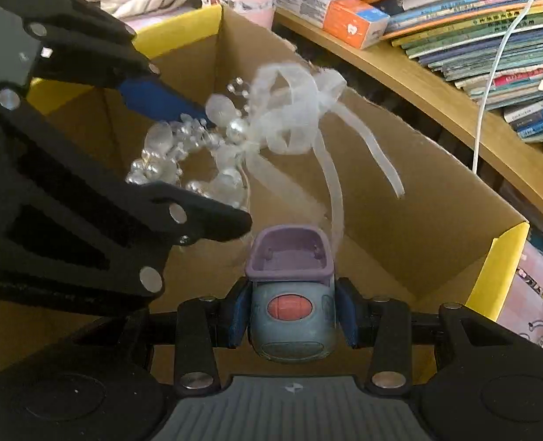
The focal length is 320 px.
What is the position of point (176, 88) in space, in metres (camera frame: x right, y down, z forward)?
(-0.070, -0.095, 0.217)

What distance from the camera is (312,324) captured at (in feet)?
0.381

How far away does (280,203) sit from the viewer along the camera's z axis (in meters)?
0.245

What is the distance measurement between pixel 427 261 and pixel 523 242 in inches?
2.88

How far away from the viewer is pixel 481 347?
0.195ft

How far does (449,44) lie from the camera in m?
0.297

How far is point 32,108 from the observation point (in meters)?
0.067

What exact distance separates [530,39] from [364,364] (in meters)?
0.355

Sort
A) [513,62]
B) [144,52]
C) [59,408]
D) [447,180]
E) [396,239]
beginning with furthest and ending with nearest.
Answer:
[513,62]
[396,239]
[144,52]
[447,180]
[59,408]

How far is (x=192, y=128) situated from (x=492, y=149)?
0.307m

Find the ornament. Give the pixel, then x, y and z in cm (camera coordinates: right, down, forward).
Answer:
(224, 134), at (-2.2, -4.0, 14.8)

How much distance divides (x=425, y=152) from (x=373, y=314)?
0.322 ft

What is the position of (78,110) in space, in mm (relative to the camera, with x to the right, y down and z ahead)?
(-119, -65, 167)

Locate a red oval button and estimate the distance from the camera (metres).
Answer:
(289, 310), 0.116 metres

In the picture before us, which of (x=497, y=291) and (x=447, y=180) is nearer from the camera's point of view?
(x=497, y=291)

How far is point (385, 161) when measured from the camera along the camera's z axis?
0.174 m

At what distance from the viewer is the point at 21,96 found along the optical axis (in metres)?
0.067

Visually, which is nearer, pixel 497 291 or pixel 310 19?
pixel 497 291

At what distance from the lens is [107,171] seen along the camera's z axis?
0.081 metres
